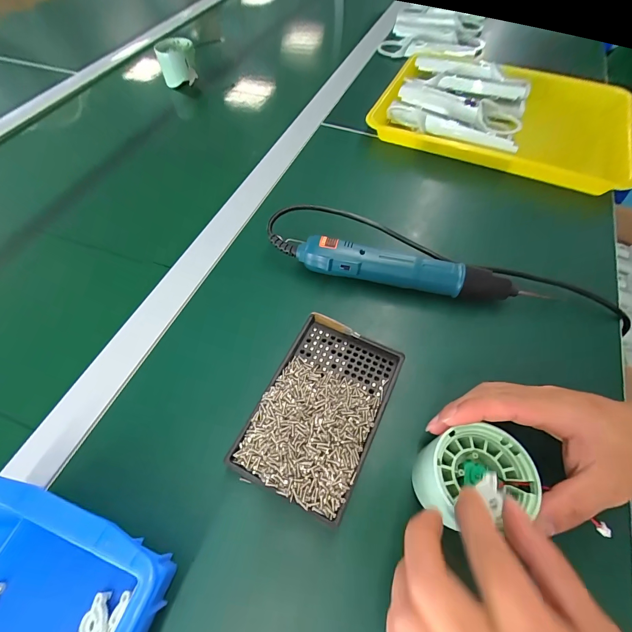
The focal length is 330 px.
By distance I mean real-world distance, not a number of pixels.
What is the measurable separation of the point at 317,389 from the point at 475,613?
0.153 meters

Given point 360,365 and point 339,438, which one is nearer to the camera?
point 339,438

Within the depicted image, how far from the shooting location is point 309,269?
0.334 m

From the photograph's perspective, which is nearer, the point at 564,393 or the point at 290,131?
the point at 564,393

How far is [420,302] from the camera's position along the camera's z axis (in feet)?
1.071

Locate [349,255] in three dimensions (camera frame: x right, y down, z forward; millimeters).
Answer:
(32, -59, 316)

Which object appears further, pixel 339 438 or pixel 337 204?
pixel 337 204

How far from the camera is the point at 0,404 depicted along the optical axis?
2.061ft

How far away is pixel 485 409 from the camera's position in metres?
0.208

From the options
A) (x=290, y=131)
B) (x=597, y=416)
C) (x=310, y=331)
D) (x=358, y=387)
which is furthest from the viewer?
(x=290, y=131)

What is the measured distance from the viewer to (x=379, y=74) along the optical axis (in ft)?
1.868

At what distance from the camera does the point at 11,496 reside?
191 millimetres

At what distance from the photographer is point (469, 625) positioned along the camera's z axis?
132mm

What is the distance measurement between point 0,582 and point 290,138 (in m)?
0.481

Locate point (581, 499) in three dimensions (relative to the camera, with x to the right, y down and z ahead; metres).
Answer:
(0.156, 0.108, 0.191)

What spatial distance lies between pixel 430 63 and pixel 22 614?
717mm

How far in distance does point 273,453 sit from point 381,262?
0.195 metres

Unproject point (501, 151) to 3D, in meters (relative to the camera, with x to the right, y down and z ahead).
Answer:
(0.220, -0.195, 0.386)

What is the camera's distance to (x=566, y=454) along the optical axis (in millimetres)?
210

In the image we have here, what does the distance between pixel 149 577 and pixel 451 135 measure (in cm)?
49.3

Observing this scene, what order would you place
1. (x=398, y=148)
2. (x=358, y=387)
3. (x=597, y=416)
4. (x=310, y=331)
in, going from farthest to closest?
1. (x=398, y=148)
2. (x=310, y=331)
3. (x=358, y=387)
4. (x=597, y=416)

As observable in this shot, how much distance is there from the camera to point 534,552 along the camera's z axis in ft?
0.533

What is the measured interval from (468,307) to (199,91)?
0.653m
